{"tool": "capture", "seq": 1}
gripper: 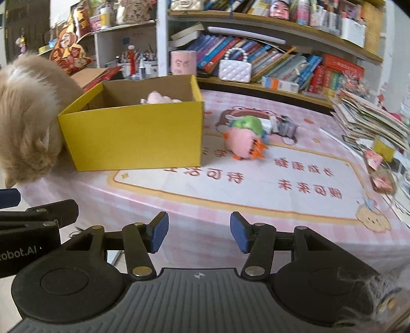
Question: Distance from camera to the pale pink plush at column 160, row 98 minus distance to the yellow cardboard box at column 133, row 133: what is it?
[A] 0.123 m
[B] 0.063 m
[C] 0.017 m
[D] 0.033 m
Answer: A

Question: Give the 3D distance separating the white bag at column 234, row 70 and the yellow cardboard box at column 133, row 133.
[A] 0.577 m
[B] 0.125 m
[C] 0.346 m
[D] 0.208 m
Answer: A

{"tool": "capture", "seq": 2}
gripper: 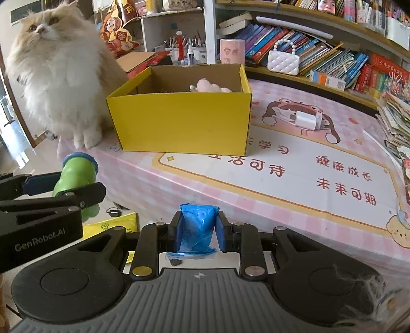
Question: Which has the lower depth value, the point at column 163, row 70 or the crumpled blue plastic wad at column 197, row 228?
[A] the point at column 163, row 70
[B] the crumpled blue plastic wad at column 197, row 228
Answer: B

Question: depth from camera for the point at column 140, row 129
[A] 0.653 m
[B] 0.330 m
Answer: B

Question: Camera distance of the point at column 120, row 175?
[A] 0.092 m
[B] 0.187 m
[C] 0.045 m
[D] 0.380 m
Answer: D

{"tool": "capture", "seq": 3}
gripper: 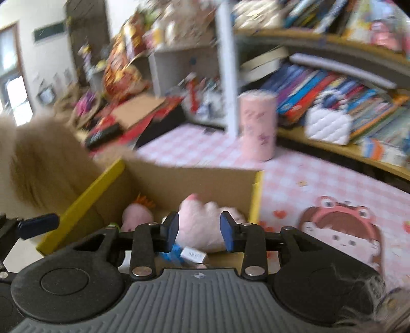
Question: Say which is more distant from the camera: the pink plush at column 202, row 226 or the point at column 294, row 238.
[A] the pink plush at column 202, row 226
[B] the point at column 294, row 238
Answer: A

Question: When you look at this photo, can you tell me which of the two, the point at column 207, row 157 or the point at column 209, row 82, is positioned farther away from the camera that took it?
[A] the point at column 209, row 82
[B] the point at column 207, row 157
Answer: A

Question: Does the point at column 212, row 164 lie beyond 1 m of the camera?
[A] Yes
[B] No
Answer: B

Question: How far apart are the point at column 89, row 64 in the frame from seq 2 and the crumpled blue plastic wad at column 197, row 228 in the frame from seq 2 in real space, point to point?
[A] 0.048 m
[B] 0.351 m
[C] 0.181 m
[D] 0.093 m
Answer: B

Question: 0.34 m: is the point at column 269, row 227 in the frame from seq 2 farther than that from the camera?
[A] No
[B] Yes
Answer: A

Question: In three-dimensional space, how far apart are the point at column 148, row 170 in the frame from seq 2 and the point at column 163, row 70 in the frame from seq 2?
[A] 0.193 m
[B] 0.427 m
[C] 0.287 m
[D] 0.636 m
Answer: C

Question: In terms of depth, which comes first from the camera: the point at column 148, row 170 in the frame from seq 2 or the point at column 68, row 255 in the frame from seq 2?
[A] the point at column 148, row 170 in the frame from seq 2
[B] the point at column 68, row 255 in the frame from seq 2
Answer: B

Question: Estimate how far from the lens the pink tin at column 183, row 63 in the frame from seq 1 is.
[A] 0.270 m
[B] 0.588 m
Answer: B

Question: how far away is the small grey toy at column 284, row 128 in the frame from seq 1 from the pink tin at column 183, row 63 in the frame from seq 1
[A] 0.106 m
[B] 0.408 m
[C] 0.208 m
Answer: B

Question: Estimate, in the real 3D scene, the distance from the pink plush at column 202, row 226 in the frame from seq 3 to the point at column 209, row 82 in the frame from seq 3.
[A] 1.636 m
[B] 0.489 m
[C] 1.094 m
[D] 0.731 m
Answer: D

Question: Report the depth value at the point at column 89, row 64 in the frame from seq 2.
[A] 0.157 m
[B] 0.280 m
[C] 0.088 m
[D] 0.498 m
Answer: B

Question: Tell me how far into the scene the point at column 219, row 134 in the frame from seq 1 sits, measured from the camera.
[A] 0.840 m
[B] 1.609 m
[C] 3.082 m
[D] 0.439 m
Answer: D

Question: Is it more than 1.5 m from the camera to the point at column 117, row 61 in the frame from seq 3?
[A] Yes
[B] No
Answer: B

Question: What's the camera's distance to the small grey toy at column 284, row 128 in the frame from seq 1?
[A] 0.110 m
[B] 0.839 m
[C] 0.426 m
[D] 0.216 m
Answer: C

